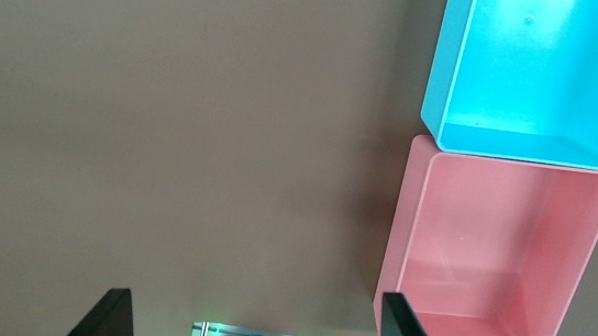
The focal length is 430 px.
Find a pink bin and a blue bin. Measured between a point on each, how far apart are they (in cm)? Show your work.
Pink bin: pixel (491, 241), depth: about 65.3 cm
Blue bin: pixel (533, 84), depth: about 57.5 cm
Offset across the image: about 23.2 cm
Depth offset = 65.3 - 57.5 = 7.8 cm
Straight-line distance = sqrt(offset across the image^2 + depth offset^2) = sqrt(23.2^2 + 7.8^2) = 24.5 cm
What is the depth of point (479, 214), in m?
0.638
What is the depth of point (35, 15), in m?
0.537
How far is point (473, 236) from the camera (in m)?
0.650
